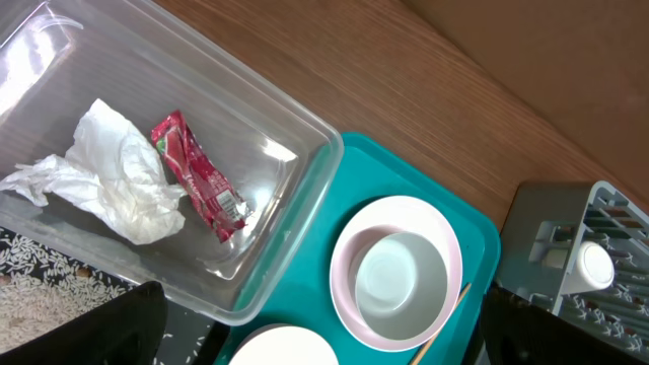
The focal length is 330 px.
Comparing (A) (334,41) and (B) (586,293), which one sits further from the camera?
(B) (586,293)

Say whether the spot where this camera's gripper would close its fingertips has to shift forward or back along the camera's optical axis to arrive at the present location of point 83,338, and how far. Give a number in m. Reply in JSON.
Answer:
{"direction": "back", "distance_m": 0.032}

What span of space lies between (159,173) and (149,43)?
5.35 inches

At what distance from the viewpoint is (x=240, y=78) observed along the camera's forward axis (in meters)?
0.273

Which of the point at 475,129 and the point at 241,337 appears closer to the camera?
the point at 241,337

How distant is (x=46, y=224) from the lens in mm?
274

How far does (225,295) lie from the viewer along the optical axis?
0.346 m

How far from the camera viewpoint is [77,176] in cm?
26.8

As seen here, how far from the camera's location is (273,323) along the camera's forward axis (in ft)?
1.194

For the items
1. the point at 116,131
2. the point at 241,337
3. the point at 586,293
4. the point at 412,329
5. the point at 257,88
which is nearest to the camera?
the point at 257,88

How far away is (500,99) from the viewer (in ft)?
1.651

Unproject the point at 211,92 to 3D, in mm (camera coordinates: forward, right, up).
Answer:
(354, -123, 98)

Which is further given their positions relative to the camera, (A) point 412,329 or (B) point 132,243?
(A) point 412,329

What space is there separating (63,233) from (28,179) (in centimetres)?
5.4

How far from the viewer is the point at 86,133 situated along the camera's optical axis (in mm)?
290

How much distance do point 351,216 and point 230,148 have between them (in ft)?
0.535

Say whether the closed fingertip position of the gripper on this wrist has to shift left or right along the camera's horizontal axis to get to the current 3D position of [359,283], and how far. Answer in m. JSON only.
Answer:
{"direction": "right", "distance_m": 0.041}

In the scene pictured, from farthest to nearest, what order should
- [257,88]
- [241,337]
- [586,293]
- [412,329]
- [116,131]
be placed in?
[586,293] > [412,329] > [241,337] > [116,131] > [257,88]

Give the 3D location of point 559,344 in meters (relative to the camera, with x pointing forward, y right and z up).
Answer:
(0.066, 0.047, -0.032)

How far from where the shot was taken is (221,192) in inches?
13.45

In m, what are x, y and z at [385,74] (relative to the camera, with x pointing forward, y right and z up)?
(0.435, 0.080, 0.144)

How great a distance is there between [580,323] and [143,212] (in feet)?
2.098

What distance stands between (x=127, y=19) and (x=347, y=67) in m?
0.242

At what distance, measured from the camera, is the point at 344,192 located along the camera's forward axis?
0.404 metres

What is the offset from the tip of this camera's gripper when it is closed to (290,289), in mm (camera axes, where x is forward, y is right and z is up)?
(278, -39, -86)

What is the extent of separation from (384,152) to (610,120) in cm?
34.4

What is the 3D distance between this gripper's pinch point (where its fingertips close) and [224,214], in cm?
26.2
